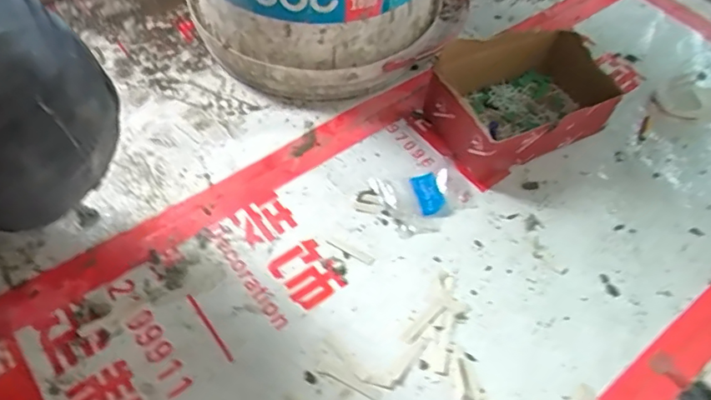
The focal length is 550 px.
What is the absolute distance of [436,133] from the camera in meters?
0.635

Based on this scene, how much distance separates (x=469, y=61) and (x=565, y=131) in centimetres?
13.2

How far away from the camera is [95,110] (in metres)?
0.358

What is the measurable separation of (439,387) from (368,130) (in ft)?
0.984

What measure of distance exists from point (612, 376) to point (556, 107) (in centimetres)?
33.2

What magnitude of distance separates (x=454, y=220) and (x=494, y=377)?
16.3 centimetres

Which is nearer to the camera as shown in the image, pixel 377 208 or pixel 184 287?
pixel 184 287

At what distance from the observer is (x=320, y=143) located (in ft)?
2.025

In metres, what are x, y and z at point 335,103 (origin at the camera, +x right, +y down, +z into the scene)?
(-0.024, -0.117, 0.662)

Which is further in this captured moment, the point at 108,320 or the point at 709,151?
the point at 709,151

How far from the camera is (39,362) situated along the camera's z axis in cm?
46.0

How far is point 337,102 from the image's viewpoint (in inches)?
25.98

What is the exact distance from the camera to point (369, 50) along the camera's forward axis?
24.40 inches

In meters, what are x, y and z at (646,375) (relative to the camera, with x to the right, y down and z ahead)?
(0.260, 0.157, 0.488)

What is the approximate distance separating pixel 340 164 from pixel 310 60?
12.3cm

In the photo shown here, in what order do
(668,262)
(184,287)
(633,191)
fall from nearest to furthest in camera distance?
(184,287) → (668,262) → (633,191)

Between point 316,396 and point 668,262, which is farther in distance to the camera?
point 668,262

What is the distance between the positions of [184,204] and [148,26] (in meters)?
0.298

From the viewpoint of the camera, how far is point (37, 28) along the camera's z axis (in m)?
0.342

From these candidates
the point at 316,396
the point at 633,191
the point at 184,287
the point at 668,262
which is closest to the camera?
the point at 316,396

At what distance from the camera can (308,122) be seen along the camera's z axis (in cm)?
63.2

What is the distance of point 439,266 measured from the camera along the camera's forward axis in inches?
21.26

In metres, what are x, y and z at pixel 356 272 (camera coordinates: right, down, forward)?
(0.001, 0.071, 0.532)
